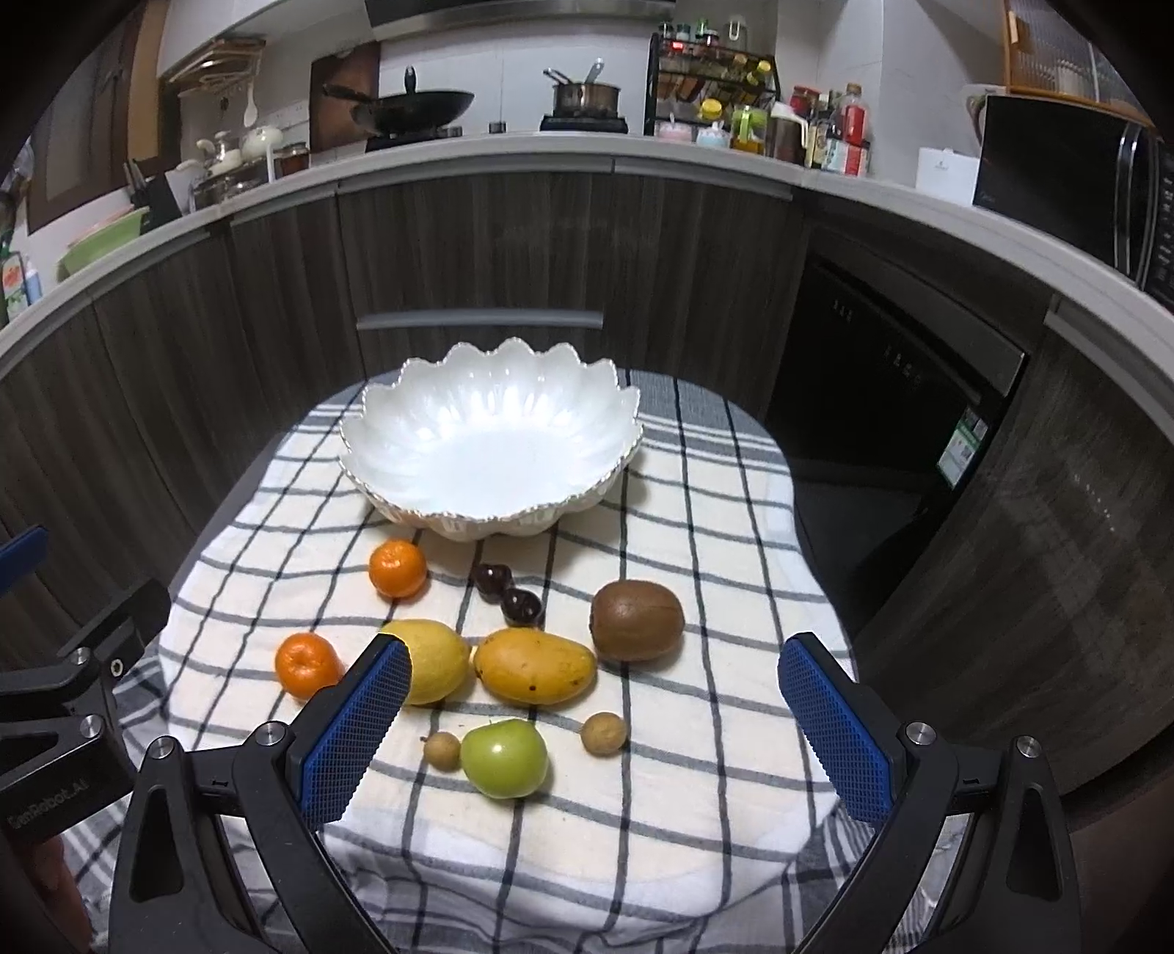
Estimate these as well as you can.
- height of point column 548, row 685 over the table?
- 1 inch
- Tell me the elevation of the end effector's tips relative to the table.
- 7 inches
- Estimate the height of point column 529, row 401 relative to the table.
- 1 inch
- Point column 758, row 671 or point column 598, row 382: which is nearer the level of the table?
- Point column 758, row 671
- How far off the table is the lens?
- 11 inches
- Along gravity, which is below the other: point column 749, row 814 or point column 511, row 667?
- Point column 749, row 814
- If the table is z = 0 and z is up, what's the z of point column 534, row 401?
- 1 inch
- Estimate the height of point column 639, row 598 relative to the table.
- 2 inches
